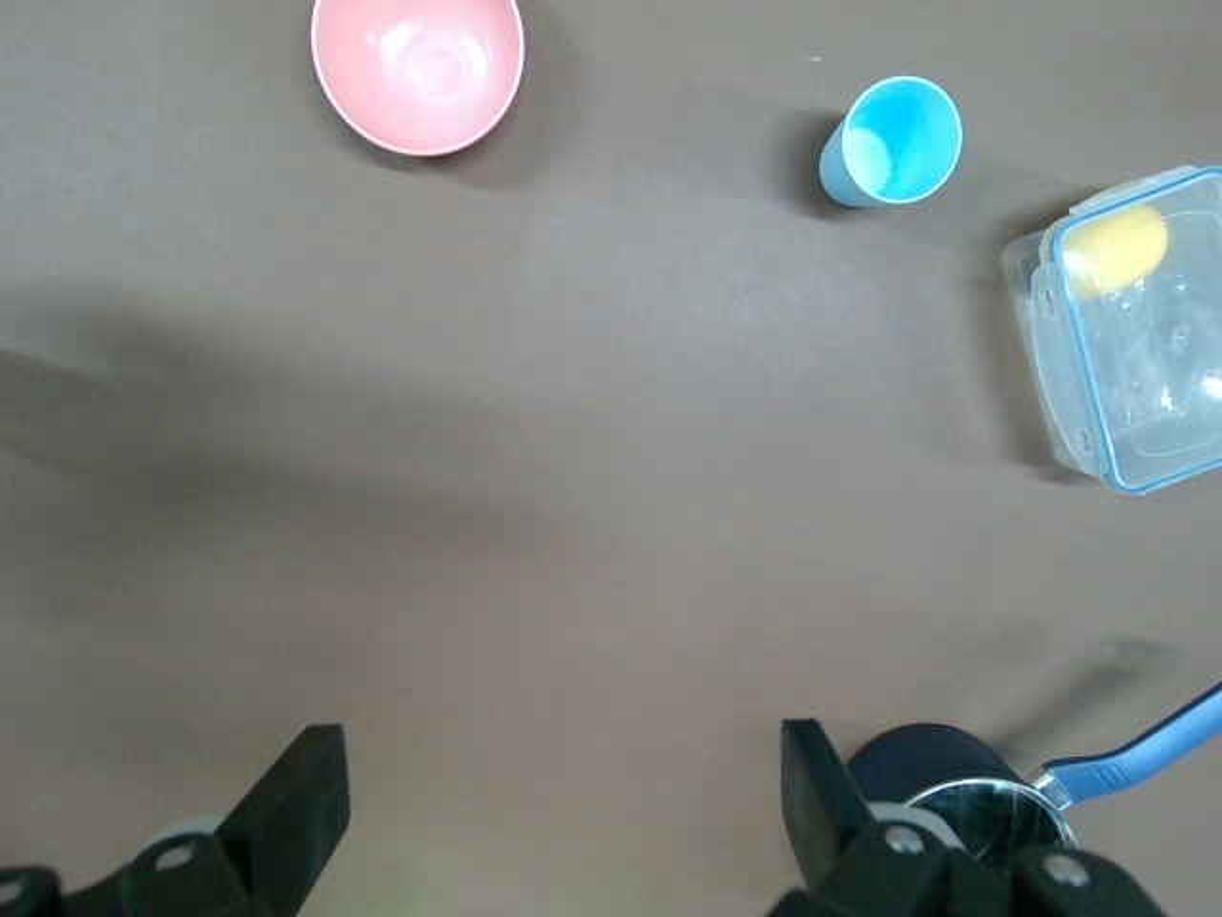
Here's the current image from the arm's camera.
> I need the pink bowl located at x=422, y=75 at the brighter blue cup. Do I move it left or right in the picture?
right
> Does the brighter blue cup span less than 100 millimeters in width? Answer yes or no.
yes
